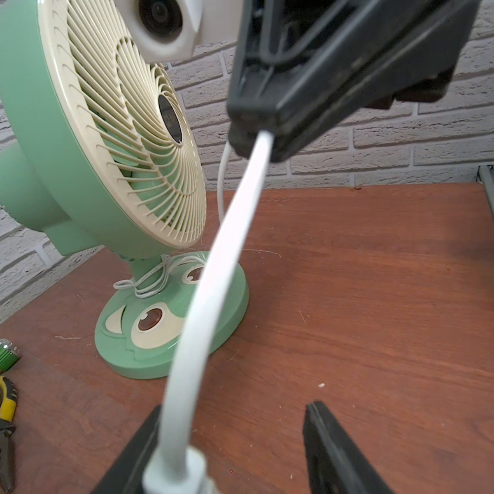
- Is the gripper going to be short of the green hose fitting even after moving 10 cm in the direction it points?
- Yes
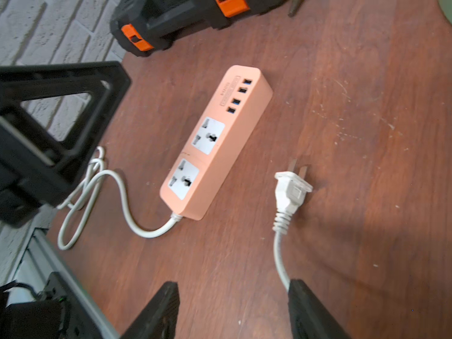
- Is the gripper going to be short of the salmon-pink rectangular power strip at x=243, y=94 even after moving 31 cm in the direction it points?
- No
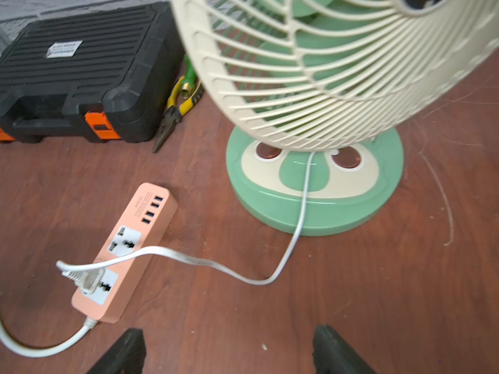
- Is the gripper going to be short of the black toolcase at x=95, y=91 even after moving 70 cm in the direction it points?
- No
